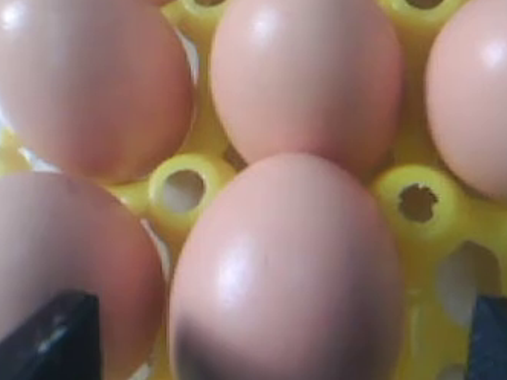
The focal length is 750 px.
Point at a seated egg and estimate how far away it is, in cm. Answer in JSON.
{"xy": [287, 309], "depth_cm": 11.3}
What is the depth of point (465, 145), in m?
0.133
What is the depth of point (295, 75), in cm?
13.7
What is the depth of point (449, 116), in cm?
13.4
